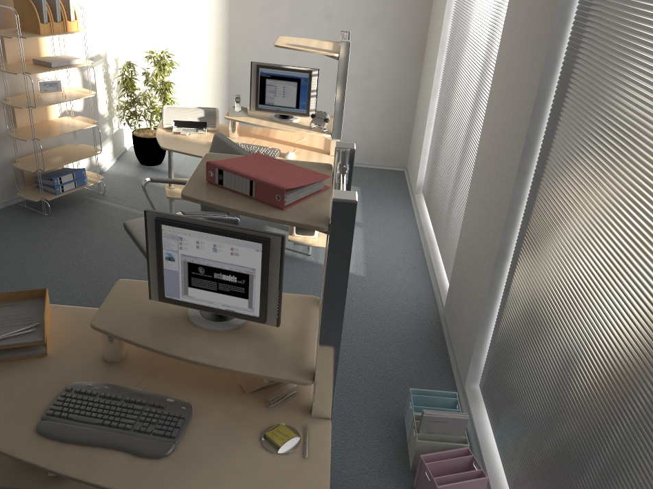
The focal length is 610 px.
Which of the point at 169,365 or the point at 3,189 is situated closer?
the point at 169,365

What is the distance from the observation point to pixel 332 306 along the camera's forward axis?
6.31 ft

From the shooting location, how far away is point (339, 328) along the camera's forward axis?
1.96 m

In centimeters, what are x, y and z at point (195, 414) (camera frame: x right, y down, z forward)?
(-45, 59, 210)

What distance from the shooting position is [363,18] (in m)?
5.94

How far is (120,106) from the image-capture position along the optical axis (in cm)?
582

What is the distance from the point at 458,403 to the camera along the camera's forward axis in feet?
10.1

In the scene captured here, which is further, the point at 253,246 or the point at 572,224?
the point at 572,224

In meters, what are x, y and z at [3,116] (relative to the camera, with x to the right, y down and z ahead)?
(-2.53, -1.00, 4.80)

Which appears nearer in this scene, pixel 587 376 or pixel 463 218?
pixel 587 376

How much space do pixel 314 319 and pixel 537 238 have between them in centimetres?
106

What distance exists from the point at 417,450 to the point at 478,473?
0.29 metres

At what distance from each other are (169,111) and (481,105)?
241cm

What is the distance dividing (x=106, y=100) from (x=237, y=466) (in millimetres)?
4753

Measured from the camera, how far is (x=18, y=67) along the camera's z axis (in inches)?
180

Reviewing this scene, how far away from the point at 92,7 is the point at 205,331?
4.13m

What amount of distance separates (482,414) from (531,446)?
0.70 meters

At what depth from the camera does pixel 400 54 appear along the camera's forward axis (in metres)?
6.08

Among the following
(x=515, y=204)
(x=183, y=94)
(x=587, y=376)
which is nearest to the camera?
(x=587, y=376)

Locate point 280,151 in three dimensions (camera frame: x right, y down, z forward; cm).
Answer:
(-34, -70, 461)

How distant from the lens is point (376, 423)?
3167 millimetres

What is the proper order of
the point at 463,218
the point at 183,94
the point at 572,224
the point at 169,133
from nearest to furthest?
the point at 572,224 < the point at 463,218 < the point at 169,133 < the point at 183,94

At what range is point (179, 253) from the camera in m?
2.20
